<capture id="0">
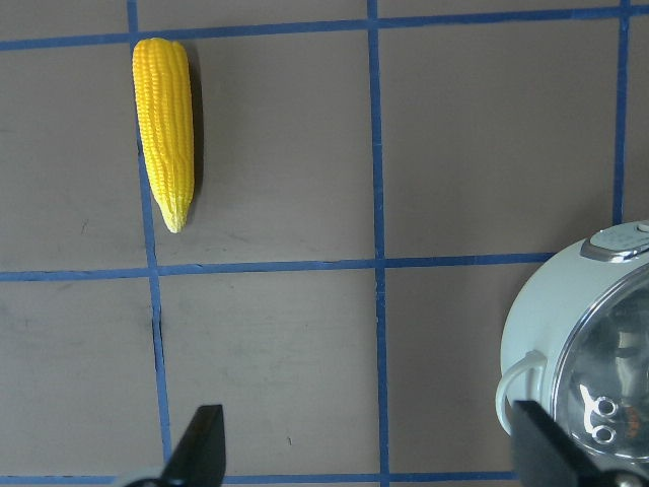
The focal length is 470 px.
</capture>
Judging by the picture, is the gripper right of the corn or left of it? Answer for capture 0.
right
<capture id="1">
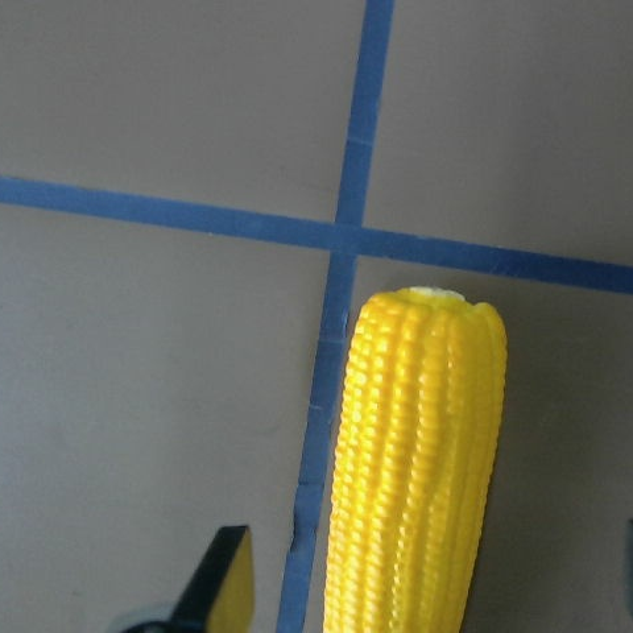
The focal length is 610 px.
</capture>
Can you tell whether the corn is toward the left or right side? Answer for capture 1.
right
